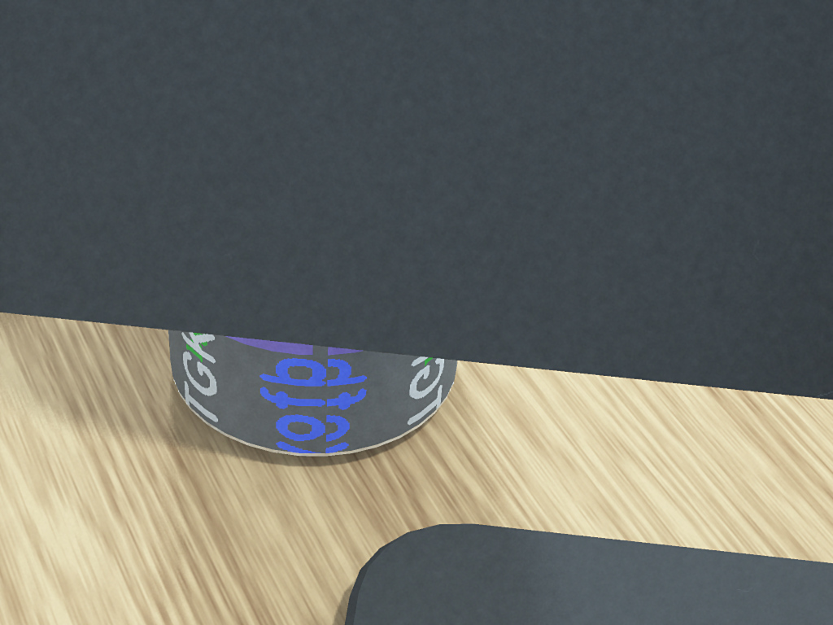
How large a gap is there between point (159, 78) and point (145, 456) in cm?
20.6

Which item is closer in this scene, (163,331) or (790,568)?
(790,568)

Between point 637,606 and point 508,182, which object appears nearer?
point 508,182

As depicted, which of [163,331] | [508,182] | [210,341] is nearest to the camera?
[508,182]

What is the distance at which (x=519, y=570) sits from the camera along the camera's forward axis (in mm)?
348

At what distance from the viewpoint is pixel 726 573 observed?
35.0cm

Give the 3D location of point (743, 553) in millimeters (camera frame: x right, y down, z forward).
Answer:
(74, 54, 355)

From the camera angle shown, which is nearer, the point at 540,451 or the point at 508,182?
the point at 508,182

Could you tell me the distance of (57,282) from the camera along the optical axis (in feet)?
0.69

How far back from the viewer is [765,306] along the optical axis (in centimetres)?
20.2

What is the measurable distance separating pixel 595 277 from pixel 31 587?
0.638ft

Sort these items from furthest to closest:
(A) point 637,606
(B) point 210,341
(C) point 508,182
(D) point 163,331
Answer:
(D) point 163,331
(B) point 210,341
(A) point 637,606
(C) point 508,182

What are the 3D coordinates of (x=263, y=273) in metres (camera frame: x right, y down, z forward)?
(-0.020, -0.005, 0.207)

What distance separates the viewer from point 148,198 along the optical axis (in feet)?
0.66

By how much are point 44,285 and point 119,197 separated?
1.9cm

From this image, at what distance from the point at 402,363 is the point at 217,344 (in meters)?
0.04

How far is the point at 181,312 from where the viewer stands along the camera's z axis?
0.21 meters

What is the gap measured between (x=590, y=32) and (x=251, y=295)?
5.9 cm

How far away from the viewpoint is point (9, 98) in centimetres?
19.4

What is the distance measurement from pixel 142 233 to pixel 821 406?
0.25 meters

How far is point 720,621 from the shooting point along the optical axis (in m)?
0.34

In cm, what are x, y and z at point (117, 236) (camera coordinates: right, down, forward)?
(-3.9, -1.0, 20.6)

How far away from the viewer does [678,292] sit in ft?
0.66
